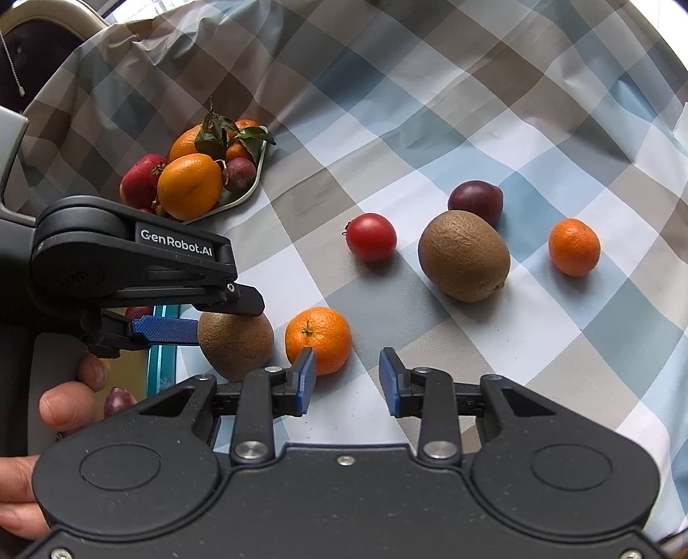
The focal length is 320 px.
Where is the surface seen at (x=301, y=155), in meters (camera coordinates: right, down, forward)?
(-0.046, -0.128, 0.309)

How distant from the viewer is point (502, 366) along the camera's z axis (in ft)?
0.523

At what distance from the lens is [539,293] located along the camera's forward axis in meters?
0.173

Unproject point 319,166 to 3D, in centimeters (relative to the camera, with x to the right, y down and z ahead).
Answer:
(-2.5, -10.7, 28.7)

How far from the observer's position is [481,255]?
156mm

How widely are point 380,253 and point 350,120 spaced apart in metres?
0.180

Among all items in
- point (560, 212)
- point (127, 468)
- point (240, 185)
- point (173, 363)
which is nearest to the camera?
point (127, 468)

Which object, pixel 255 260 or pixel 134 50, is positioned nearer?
pixel 255 260

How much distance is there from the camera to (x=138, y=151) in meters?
0.380

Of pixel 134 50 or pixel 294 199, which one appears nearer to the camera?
pixel 294 199

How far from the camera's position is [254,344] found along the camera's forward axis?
180mm

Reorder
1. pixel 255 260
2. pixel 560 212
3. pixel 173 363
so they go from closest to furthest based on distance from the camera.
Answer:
1. pixel 560 212
2. pixel 173 363
3. pixel 255 260

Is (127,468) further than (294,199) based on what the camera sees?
No

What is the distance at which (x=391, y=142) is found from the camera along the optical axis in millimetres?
277

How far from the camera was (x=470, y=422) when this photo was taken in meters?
0.148

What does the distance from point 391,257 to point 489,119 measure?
0.168 metres

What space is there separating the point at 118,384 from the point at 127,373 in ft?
0.053

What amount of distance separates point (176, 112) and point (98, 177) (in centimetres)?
17.6

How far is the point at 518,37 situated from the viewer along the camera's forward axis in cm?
21.9

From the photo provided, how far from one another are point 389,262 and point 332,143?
0.158 m

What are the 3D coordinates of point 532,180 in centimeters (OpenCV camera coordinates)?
(14.5, -7.8, 21.2)

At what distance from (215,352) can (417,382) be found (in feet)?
0.406

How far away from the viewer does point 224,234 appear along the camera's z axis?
0.279 metres
